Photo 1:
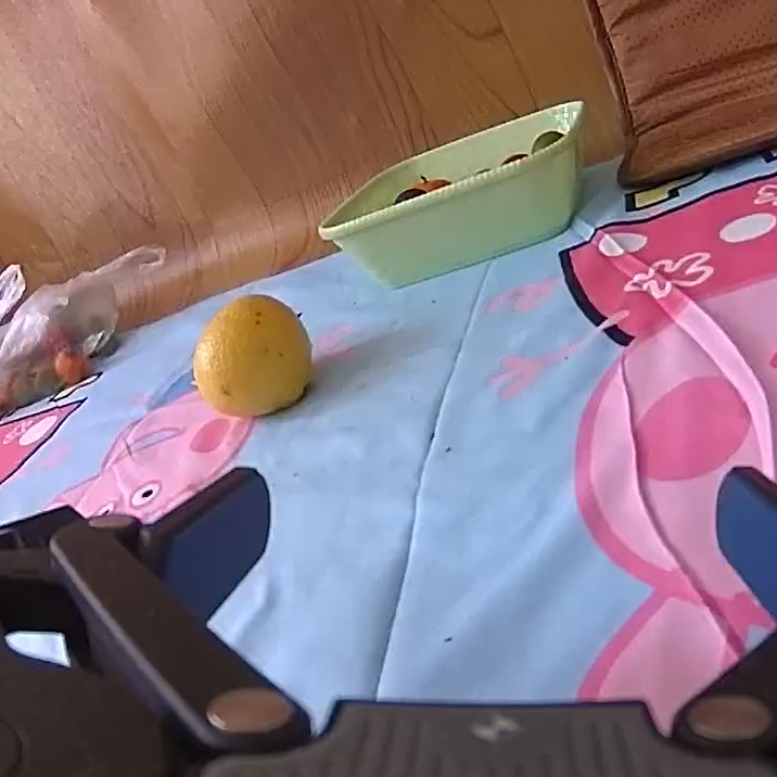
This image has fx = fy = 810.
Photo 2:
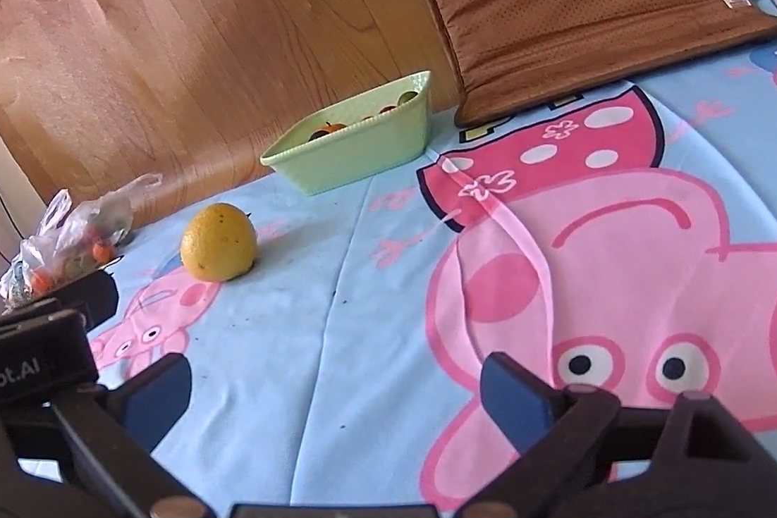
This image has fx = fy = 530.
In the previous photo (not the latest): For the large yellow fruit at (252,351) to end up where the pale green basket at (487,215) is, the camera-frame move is 11.6 cm to the right, 7.4 cm up and 7.8 cm forward.
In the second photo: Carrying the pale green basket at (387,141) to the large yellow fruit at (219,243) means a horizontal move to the left in the frame.
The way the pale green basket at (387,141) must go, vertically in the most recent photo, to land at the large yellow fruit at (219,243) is down.
